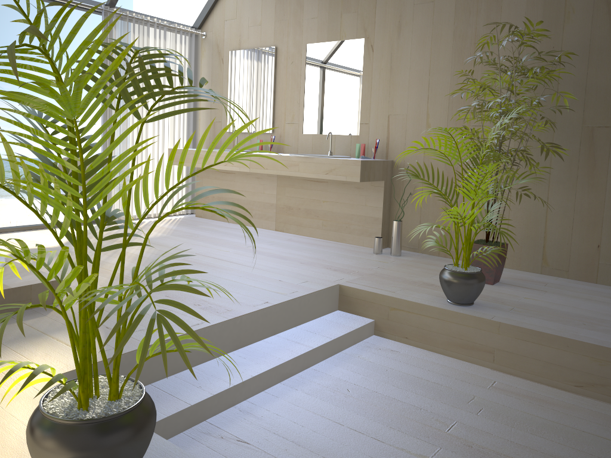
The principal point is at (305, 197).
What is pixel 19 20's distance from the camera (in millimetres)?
1289

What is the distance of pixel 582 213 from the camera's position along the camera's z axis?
3.72m

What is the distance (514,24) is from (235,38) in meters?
2.92

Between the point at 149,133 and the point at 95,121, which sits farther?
the point at 149,133

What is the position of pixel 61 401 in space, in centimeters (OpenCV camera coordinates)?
(-60, 50, 129)

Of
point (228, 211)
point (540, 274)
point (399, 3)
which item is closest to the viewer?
point (228, 211)

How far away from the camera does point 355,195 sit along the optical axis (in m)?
4.70

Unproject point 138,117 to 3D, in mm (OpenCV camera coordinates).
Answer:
(-415, -197, 1309)

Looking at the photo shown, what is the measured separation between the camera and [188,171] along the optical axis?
601 cm

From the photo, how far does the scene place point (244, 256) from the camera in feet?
13.3

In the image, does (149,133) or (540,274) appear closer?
(540,274)

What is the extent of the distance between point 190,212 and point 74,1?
2.45 m

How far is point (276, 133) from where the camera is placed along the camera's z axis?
17.7 feet

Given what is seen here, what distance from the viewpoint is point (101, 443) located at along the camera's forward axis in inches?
46.7

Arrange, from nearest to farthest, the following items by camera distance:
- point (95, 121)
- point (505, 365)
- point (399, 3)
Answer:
point (95, 121), point (505, 365), point (399, 3)

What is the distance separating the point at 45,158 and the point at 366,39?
12.6ft

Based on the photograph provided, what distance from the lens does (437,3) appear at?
4.29 m

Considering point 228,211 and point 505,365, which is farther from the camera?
point 505,365

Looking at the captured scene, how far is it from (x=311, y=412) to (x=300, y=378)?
33cm

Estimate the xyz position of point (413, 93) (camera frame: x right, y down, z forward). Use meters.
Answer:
(0.91, -0.88, 4.45)

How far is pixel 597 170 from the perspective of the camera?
365cm

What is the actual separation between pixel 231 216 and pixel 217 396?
1.27 meters

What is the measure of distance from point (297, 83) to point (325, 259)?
197cm
